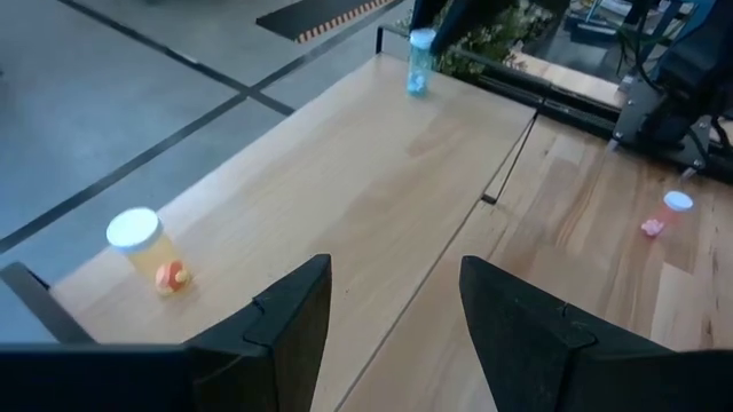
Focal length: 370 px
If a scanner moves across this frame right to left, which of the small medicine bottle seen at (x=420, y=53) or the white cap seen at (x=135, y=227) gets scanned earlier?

the small medicine bottle

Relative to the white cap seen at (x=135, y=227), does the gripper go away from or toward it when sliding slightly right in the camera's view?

away from

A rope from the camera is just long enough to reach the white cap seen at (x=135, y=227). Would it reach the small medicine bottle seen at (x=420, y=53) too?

no

